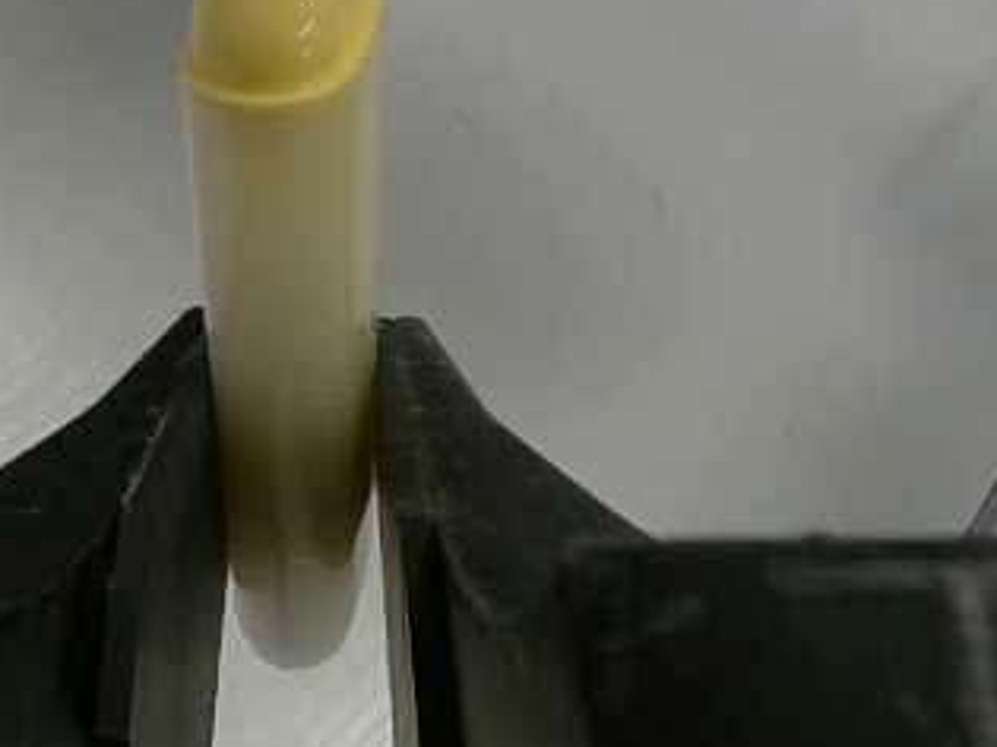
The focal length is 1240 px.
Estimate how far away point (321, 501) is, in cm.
8.8
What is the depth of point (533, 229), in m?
0.350
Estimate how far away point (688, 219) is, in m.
0.377
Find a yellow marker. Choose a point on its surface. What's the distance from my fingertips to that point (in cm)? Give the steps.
Where the fingertips would meet: pixel (305, 336), depth ≈ 14.9 cm
Yellow marker: pixel (286, 23), depth ≈ 9.1 cm
Ahead = object depth - fingertip depth = 9.1 - 14.9 = -5.8 cm
Right of the fingertips ≈ 0.1 cm
Down from the fingertips ≈ -2.9 cm
Distance = √(ahead² + right² + down²) = √((-5.8)² + 0.1² + (-2.9)²) = 6.5 cm
